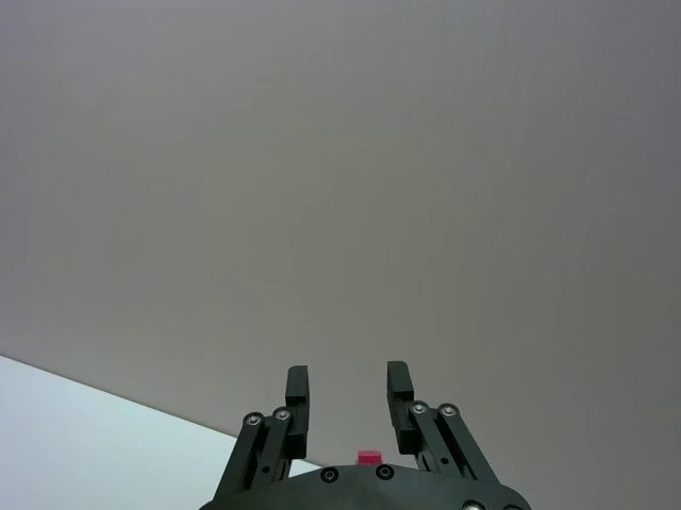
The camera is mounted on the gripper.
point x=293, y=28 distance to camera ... 312 mm
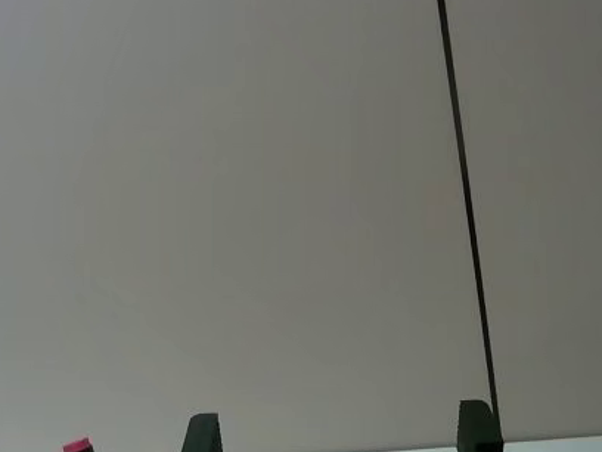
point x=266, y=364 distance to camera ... 452 mm
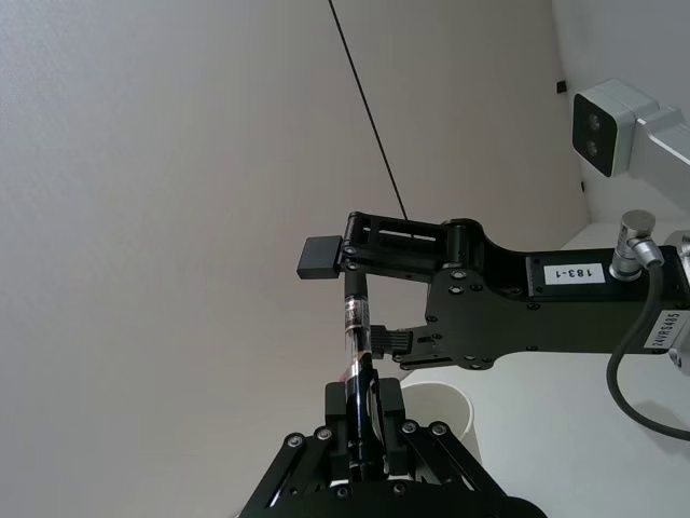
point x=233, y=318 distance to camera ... 432 mm
